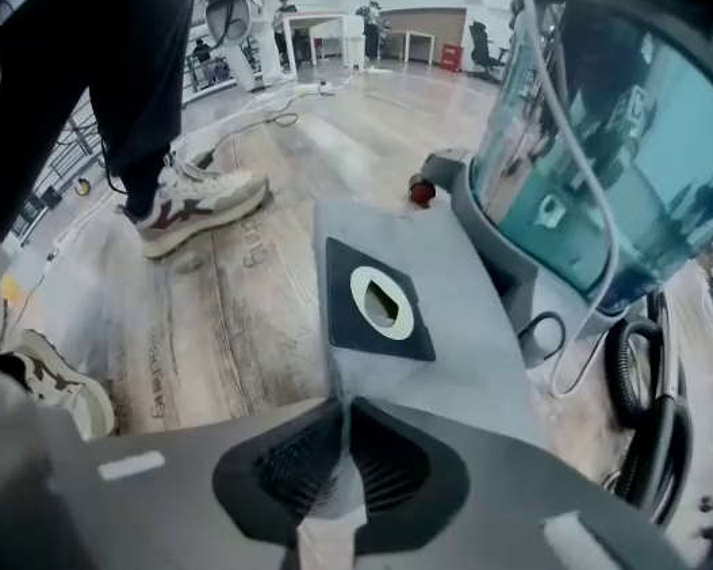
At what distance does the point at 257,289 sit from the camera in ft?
0.898

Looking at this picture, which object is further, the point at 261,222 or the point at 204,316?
the point at 261,222

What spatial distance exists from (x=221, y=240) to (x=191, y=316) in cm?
14.5

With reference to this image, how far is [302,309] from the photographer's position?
0.848 ft

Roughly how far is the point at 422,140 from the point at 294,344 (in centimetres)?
63.6

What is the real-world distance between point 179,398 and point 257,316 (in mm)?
160

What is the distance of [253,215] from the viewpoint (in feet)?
1.148

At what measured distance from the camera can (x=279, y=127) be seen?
1.919 ft

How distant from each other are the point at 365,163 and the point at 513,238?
1.215 ft

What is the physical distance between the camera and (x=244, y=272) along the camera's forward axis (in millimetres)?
287

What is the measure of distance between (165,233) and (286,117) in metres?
0.668

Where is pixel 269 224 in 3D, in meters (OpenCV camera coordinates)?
(-0.152, -0.109, 0.338)

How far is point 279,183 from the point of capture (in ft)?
1.315

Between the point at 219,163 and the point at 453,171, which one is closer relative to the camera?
the point at 453,171

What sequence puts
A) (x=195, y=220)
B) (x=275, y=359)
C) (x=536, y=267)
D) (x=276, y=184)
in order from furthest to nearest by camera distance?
(x=276, y=184) > (x=195, y=220) > (x=275, y=359) > (x=536, y=267)

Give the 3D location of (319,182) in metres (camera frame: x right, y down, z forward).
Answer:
(-0.074, -0.213, 0.398)

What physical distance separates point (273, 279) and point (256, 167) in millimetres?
357

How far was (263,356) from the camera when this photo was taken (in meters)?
0.227

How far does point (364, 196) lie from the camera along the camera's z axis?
37.1cm

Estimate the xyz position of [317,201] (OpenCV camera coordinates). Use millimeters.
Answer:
(-72, -158, 366)

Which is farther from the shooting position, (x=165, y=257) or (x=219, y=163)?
(x=219, y=163)

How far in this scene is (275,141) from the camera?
0.523m

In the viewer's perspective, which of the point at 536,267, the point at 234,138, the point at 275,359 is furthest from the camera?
the point at 234,138
